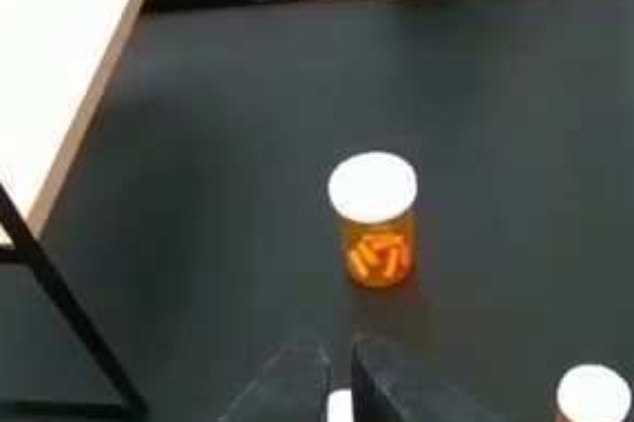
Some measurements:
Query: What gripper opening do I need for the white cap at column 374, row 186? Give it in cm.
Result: Close to 4.4 centimetres.
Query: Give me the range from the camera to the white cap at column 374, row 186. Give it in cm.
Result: Roughly 37.3 centimetres from the viewpoint.
